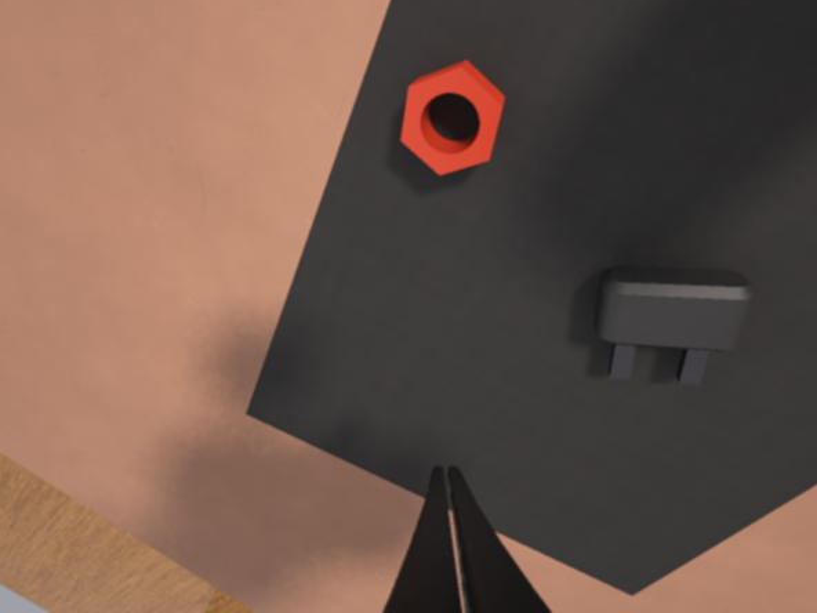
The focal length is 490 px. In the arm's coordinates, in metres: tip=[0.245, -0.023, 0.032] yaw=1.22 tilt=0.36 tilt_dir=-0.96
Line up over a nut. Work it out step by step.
Nut: pixel (438, 145)
Where the gripper would land: (478, 287)
Error right in the picture: about -0.016 m
Error up in the picture: about 0.053 m
Picture right, in the arm's axes = (cos(yaw), sin(yaw)) = (cos(1.22), sin(1.22)) = (0.344, 0.939)
Picture up, in the arm's axes = (-sin(yaw), cos(yaw)) = (-0.939, 0.344)
Move = error right * picture right + error up * picture up = -0.016 * (0.344, 0.939) + 0.053 * (-0.939, 0.344) = (-0.055, 0.003) m
Target = tip + move = (0.245, -0.023) + (-0.055, 0.003) = (0.190, -0.020) m
Length of the move = sqrt((-0.055)^2 + 0.003^2) = 0.055 m
Lined up already (within 0.02 m)? 0.055 >= 0.02, so no
